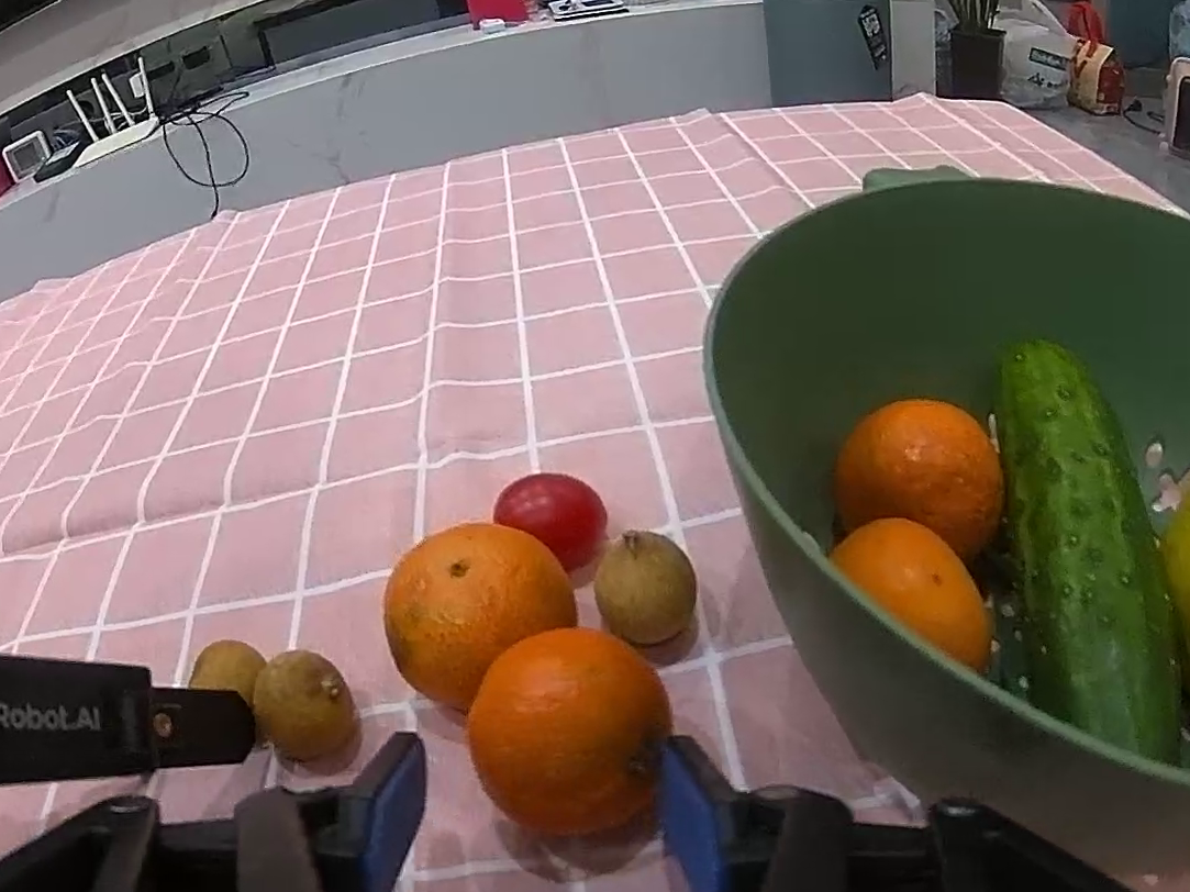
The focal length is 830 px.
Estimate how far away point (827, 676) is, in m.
0.141
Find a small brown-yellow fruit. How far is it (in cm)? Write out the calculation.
Position in the image: (643, 583)
Edge pixels: (595, 588), (697, 588)
Apparent span = 697 - 595 = 102 px
Actual span ≈ 2.5 cm
Depth = focal length · actual span / apparent span = 830 · 2.5 / 102 = 20.3 cm
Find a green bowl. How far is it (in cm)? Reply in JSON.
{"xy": [899, 291], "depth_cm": 20.6}
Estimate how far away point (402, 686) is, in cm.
21.6
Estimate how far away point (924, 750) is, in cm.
12.1
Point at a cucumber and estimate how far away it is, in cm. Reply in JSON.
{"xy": [1094, 603], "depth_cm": 13.9}
